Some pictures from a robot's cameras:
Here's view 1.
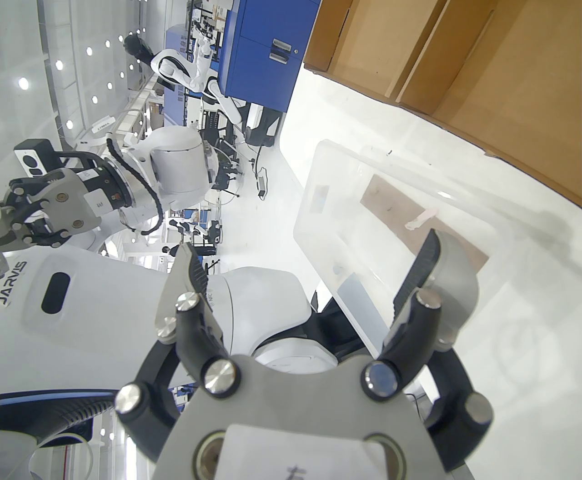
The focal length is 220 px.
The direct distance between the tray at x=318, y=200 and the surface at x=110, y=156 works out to 338 mm.
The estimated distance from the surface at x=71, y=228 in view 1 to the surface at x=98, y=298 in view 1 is 137 mm.
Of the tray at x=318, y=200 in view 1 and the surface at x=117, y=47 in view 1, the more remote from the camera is the surface at x=117, y=47 in view 1.
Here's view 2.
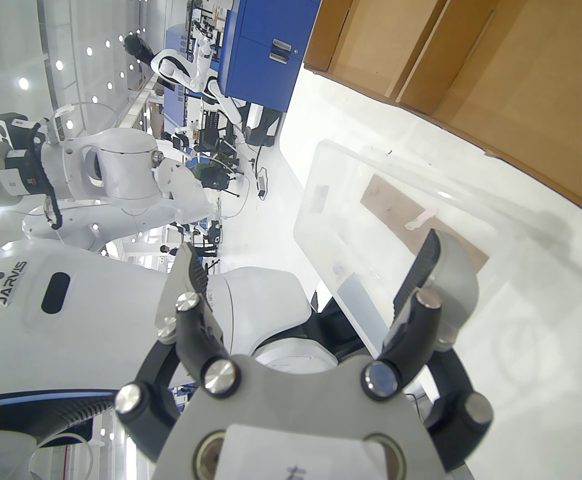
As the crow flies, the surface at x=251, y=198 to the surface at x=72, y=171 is 2593 mm.
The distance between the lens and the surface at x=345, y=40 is 457 mm.
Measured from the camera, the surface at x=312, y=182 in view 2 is 414 mm away.
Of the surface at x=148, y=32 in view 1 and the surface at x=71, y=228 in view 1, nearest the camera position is the surface at x=71, y=228 in view 1.
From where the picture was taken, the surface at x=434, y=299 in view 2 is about 76 mm away.
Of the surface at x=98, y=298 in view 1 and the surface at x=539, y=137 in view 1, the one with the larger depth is the surface at x=98, y=298 in view 1.
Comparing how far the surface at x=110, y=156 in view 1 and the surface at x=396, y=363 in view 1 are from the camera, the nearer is the surface at x=396, y=363 in view 1.
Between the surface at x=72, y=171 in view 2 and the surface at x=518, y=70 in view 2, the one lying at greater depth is the surface at x=72, y=171 in view 2.
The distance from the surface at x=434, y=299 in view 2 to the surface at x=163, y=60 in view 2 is 2307 mm.
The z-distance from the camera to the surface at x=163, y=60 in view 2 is 1606 mm.
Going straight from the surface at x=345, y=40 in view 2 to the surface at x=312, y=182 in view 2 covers 327 mm.
